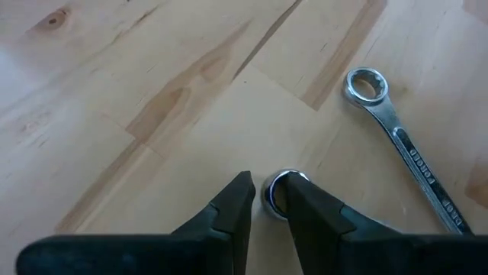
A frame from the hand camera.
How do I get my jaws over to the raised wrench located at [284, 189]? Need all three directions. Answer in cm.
right 0.6 cm, then down 0.1 cm, then back 0.5 cm
